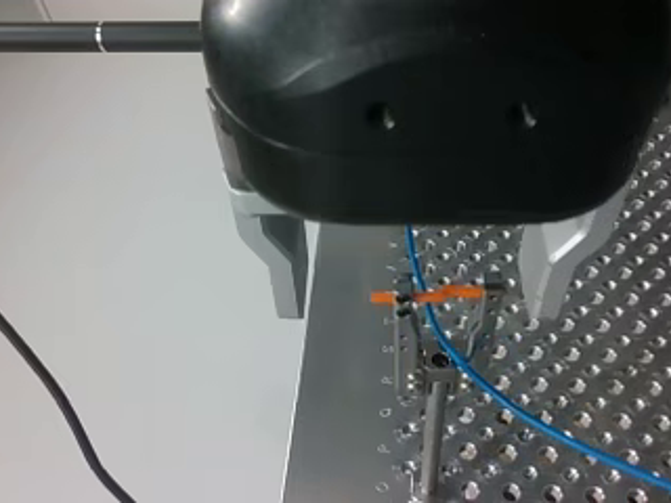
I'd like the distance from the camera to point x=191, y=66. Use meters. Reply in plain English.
Along the camera's viewing axis, point x=191, y=66 is 1.603 meters out.
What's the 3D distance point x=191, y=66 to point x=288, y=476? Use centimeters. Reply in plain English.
The 3D distance between point x=191, y=66 and point x=288, y=476 comes to 144.2 centimeters.
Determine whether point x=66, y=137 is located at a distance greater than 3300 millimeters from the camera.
No.
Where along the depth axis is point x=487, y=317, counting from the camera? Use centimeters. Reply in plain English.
In camera coordinates, point x=487, y=317 has a depth of 19.0 centimeters.
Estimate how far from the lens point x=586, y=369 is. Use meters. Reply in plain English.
Point x=586, y=369 lies at roughly 0.346 meters from the camera.
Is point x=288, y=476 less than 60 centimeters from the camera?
Yes.
